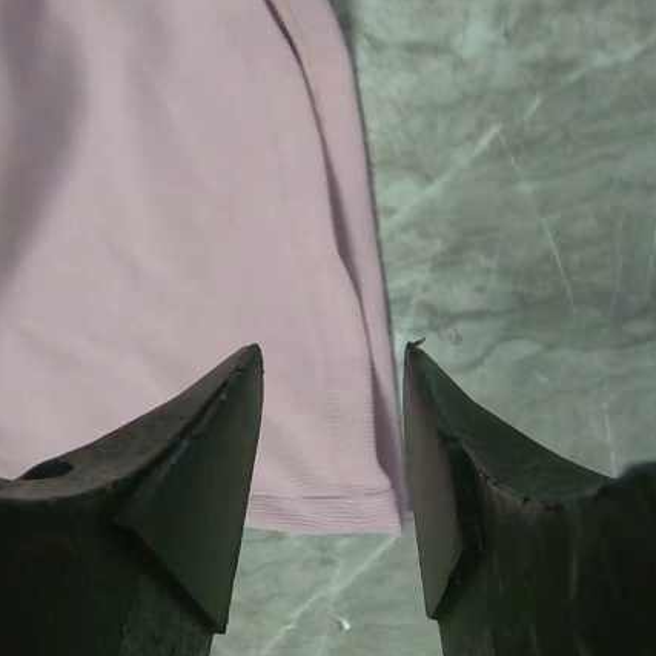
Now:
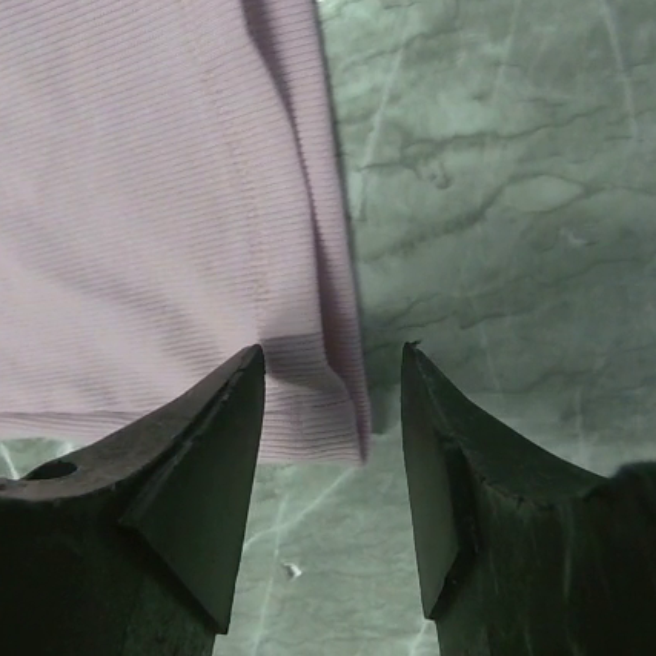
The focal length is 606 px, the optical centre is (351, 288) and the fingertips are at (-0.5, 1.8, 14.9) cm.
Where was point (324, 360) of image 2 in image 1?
[377, 459]
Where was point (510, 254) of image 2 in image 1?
[500, 386]
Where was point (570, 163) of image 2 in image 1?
[536, 331]
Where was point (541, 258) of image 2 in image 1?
[520, 389]
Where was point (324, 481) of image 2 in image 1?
[371, 549]
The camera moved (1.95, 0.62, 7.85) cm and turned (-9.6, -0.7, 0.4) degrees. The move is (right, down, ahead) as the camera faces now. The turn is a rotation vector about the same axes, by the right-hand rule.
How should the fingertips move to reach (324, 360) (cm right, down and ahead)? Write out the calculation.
Match in image 1: (377, 459)
Lens distortion: small
Without the rotation = (377, 459) rotated by (9.6, 0.7, -0.4) degrees = (384, 353)
Shift in x = 384 - 324 = 60 px
Pixels from centre = 384 - 351 = 33 px
Depth = (focal length * move right - pixels from centre * move ahead) / shift = (606 * 1.95 - 33 * 7.85) / 60 = (1181.7 - 259.05) / 60 = 922.65 / 60 = 15.4 cm
Right of the camera = (x - centre x) * depth / focal length = (324 - 351) * 15.4 / 606 = -0.7 cm
Down from the camera = (y - centre y) * depth / focal length = (360 - 288) * 15.4 / 606 = 1.8 cm
From the fingertips = (right, down, depth) - fingertips = (-0.7, 1.8, 15.4) - (-0.5, 1.8, 14.9) = (-0.2, 0.0, 0.5) cm
Between the fingers? yes
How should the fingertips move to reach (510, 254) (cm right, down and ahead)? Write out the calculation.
Match in image 1: (500, 386)
Lens distortion: small
Without the rotation = (500, 386) rotated by (9.6, 0.7, -0.4) degrees = (506, 283)
Shift in y = 283 - 254 = 29 px
Pixels from centre = 283 - 288 = -5 px
Depth = (focal length * move down - pixels from centre * move ahead) / shift = (606 * 0.62 - (-5) * 7.85) / 29 = (375.72 - (-39.25)) / 29 = 414.97 / 29 = 14.3 cm
Right of the camera = (x - centre x) * depth / focal length = (510 - 351) * 14.3 / 606 = 3.8 cm
Down from the camera = (y - centre y) * depth / focal length = (254 - 288) * 14.3 / 606 = -0.8 cm
From the fingertips = (right, down, depth) - fingertips = (3.8, -0.8, 14.3) - (-0.5, 1.8, 14.9) = (4.3, -2.6, -0.6) cm
Between the fingers? no
